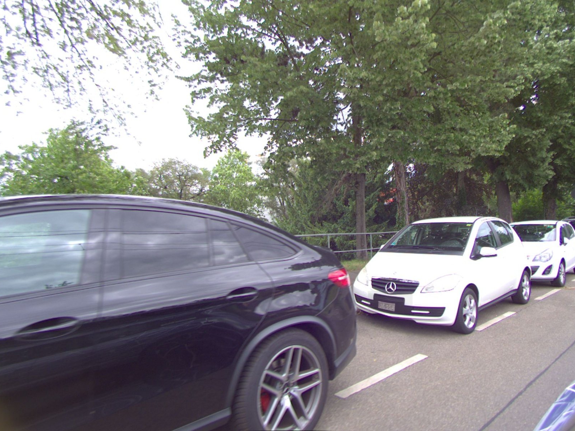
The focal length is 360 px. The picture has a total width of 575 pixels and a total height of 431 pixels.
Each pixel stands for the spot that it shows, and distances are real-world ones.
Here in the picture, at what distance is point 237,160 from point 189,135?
118ft

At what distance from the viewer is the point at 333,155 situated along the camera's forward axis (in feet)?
25.7

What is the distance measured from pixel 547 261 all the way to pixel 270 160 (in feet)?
26.6

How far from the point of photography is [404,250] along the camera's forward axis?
5.71 metres

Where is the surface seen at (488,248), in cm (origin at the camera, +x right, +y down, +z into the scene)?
(299, 47, 528)

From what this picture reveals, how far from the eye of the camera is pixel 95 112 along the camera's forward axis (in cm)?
608

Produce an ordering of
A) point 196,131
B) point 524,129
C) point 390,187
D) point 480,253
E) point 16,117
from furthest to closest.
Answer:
1. point 390,187
2. point 524,129
3. point 196,131
4. point 16,117
5. point 480,253

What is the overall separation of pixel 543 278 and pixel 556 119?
11072 millimetres

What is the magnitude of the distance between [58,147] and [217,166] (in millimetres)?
31051

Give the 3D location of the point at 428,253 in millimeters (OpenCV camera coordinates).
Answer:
(2116, 547, 5345)

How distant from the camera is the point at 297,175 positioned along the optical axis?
30.2 feet

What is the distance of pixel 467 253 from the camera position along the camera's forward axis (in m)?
5.12

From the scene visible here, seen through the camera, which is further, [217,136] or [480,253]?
[217,136]

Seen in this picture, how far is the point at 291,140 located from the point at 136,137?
13.5 ft

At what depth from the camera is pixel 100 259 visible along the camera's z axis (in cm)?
319

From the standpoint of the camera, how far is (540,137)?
1851 cm

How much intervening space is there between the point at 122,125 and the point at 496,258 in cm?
920

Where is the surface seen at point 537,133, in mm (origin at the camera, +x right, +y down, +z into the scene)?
(10635, -3372, 15058)

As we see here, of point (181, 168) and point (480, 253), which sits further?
point (181, 168)

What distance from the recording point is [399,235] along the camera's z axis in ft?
21.2

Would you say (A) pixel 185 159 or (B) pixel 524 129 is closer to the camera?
(B) pixel 524 129

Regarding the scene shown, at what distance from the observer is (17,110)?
897 centimetres

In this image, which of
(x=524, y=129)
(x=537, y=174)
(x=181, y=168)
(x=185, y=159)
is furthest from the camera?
(x=185, y=159)
